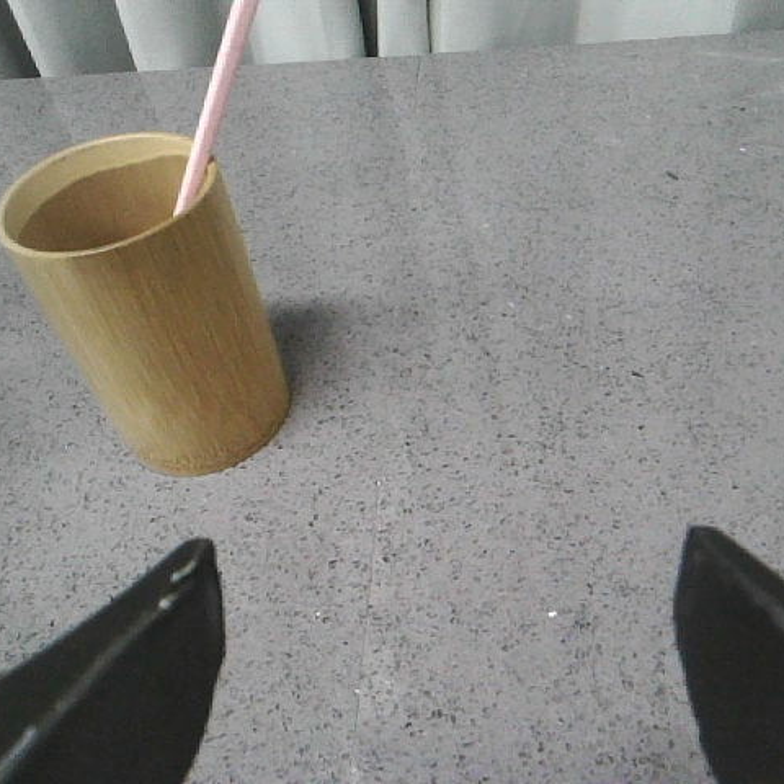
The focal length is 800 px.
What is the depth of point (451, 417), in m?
0.378
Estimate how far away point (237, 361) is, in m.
0.332
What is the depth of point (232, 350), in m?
0.327
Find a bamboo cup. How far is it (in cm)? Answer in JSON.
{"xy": [149, 294], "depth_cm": 28.7}
